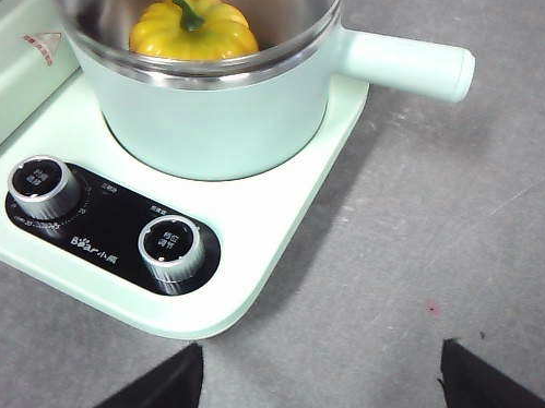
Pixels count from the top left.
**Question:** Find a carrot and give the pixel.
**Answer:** no carrot in this image

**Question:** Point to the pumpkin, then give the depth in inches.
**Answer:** <193, 30>, 11.8 inches

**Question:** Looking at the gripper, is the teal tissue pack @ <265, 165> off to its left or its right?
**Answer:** not in view

